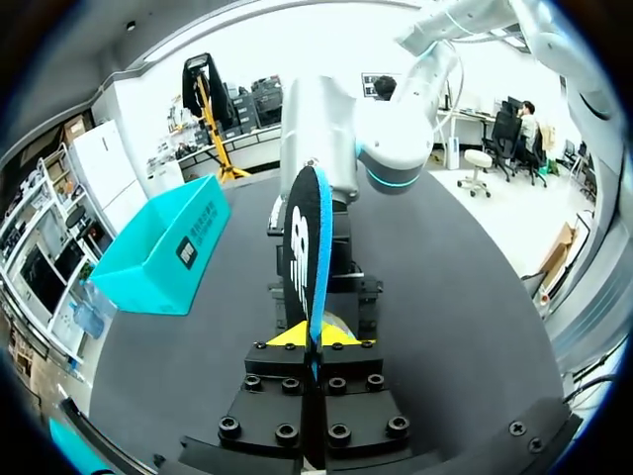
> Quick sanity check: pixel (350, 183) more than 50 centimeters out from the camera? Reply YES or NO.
NO.
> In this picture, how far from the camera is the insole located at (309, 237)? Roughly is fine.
11 centimeters.
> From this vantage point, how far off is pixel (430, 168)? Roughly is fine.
233 centimeters.
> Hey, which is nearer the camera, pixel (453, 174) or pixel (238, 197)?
Pixel (238, 197).
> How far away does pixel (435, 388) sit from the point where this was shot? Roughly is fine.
19 centimeters.
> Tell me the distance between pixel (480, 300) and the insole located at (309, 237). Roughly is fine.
33 centimeters.
